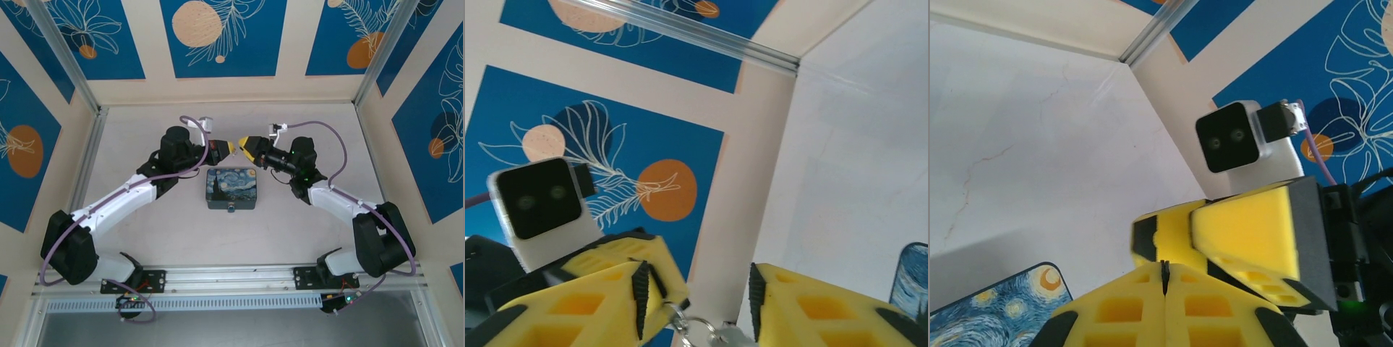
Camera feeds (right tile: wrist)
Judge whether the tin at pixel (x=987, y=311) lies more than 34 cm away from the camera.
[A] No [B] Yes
A

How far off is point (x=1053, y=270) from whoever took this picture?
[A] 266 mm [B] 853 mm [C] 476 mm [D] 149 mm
A

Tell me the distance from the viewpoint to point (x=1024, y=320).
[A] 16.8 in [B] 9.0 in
B

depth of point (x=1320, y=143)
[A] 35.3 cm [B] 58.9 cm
B

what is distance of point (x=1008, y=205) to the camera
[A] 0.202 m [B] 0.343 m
B

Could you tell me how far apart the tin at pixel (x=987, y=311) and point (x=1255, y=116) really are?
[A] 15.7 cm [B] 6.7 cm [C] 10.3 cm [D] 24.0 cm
D

